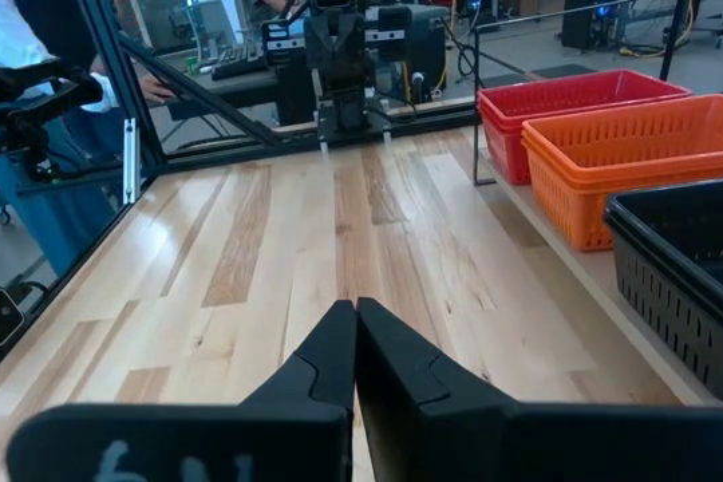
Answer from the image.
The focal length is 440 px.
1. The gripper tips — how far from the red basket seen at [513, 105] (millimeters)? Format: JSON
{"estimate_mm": 434}
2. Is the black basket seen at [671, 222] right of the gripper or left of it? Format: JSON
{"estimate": "right"}
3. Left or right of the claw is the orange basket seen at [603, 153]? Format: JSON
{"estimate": "right"}
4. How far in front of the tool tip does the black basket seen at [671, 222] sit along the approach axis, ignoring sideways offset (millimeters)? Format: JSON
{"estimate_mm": 150}
